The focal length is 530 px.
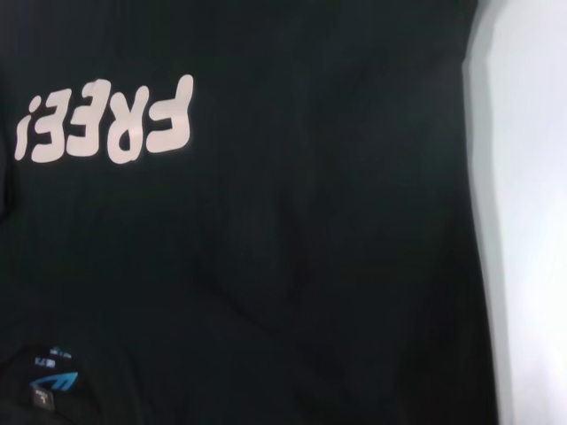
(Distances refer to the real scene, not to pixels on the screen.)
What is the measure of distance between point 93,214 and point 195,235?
8.9cm

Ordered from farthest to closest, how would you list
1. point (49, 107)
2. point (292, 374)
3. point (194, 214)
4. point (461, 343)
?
1. point (49, 107)
2. point (194, 214)
3. point (292, 374)
4. point (461, 343)

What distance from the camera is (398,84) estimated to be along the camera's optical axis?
250 mm

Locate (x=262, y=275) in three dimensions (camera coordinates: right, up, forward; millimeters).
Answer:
(-13, -31, 266)

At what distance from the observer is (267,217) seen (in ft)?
0.895

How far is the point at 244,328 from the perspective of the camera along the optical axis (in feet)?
0.867

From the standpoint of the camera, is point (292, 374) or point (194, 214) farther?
point (194, 214)

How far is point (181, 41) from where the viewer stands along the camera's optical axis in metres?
0.338

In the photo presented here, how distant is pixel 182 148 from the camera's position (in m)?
0.317

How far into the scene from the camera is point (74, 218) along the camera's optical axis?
0.354 metres

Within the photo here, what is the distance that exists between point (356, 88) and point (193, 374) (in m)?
0.165

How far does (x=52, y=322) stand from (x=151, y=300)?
0.083m

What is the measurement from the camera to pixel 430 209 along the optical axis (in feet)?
0.751

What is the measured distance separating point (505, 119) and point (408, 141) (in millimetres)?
40

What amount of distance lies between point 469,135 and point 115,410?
231mm

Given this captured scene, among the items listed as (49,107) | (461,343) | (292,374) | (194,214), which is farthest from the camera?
(49,107)

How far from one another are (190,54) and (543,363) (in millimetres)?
254

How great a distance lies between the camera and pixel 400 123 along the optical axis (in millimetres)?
245

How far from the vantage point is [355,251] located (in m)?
0.242

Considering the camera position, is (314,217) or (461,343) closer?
(461,343)

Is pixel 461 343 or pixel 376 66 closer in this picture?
pixel 461 343

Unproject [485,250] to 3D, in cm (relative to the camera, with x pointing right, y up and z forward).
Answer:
(7.7, -1.4, 21.3)

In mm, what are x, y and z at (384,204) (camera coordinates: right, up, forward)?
(43, 4, 240)
